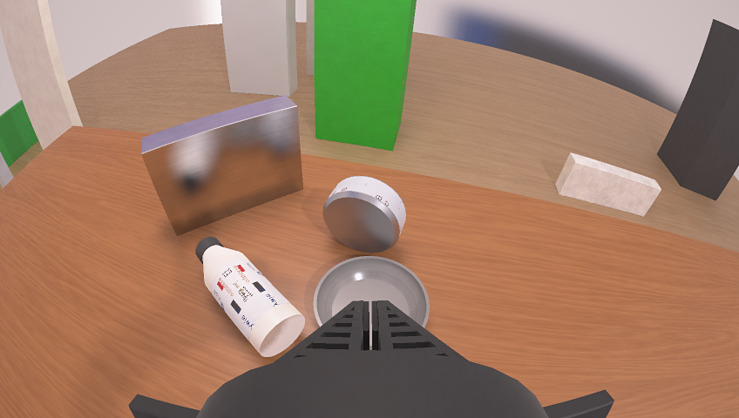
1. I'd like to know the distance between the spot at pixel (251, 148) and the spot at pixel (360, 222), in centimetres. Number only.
15.1
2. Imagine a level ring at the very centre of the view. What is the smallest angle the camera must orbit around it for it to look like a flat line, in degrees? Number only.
43
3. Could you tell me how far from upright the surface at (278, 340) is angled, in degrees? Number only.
0
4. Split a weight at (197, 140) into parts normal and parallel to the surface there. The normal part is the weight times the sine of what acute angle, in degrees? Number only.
0
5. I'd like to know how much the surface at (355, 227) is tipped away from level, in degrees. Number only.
90
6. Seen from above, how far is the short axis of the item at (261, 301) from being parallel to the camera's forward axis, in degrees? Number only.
42
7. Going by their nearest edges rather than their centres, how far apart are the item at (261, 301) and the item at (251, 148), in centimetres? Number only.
6.0
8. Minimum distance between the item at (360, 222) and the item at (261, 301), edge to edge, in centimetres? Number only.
8.9
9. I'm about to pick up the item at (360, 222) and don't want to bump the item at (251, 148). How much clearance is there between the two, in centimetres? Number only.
7.7
